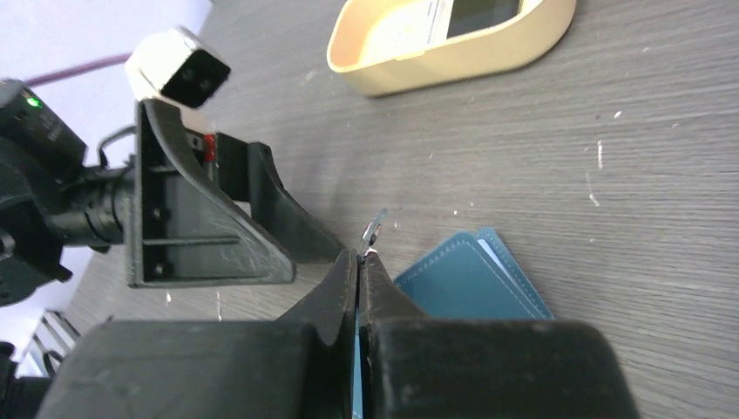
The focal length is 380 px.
Which way is the tan tray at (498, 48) from the fingertips, left or right, and how far?
[1] 8.8 cm to the right
[2] 8.8 cm to the left
=> 1
Give the along-axis distance from the fingertip plane to the tan tray.
[1] 66.2 cm
[2] 7.1 cm
[3] 31.4 cm
[4] 14.9 cm
=> 4
